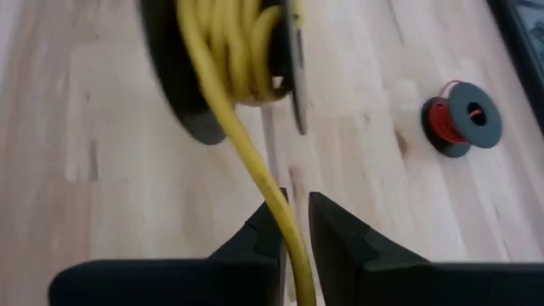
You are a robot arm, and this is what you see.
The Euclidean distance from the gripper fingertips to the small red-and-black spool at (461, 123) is 0.217 m.
